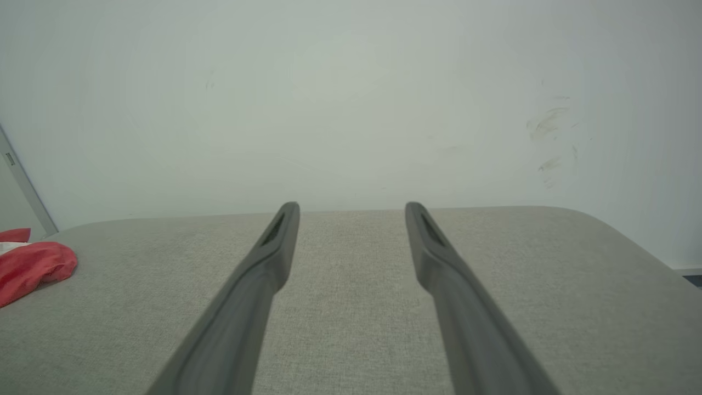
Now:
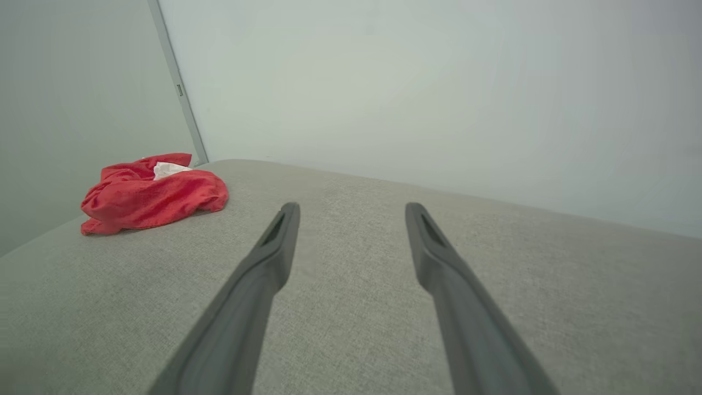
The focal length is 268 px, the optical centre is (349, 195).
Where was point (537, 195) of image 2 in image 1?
[372, 200]
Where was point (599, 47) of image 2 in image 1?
[377, 90]
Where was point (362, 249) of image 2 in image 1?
[210, 276]
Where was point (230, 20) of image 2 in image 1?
[62, 82]
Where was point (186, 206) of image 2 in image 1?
[27, 281]
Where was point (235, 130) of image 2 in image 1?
[86, 193]
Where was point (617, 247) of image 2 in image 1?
[400, 225]
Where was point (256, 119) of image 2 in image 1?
[109, 178]
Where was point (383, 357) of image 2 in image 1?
hidden
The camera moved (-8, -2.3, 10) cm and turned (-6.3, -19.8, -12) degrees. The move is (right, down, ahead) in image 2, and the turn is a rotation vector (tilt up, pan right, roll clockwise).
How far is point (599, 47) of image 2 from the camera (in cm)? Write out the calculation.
Same point in image 1: (377, 90)
Lens distortion: too large to triangulate
Depth ≈ 37.9 cm
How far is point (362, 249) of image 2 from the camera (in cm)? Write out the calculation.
Same point in image 1: (210, 276)
Lens distortion: small
Corrected for the turn = (210, 276) rotated by (6.3, 19.8, 12) degrees = (306, 220)
Disparity in x = 306 − 362 = -56 px
Pixels from centre = 306 − 349 = -43 px
Depth = (focal length × move right − pixels from centre × move ahead) / disparity = (268 × (-8) − (-43) × 10) / (-56) = (-2144 − (-430)) / (-56) = -1714 / (-56) = 30.6 cm
